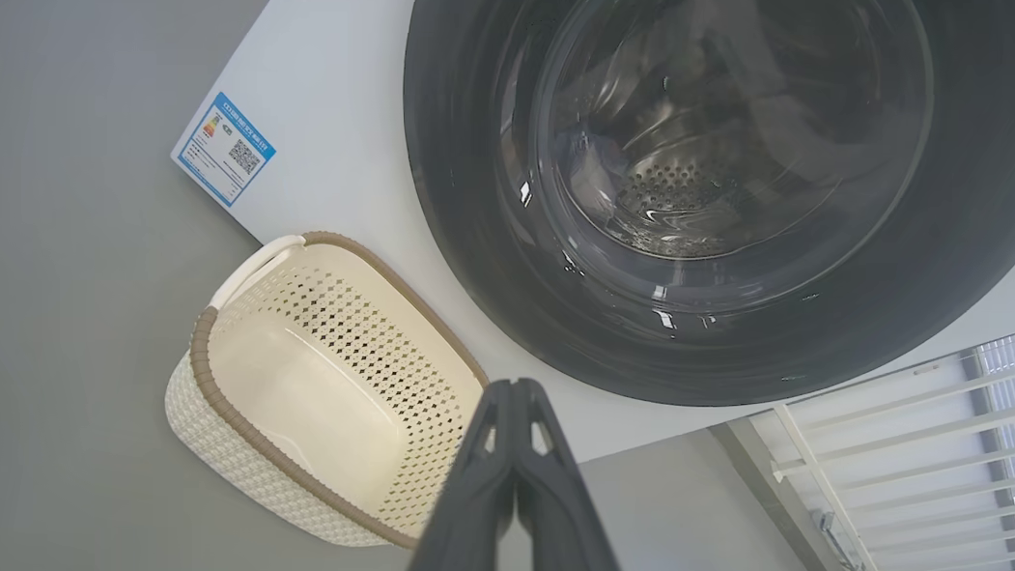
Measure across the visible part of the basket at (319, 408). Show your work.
Physical span ≈ 23.6 cm
Edge pixels: (260, 503), (401, 281)
Span in pixels = sqrt((401 - 260)^2 + (503 - 281)^2) = 263 px
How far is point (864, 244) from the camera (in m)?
0.36
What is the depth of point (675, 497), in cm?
109.8
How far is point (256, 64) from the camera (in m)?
0.38
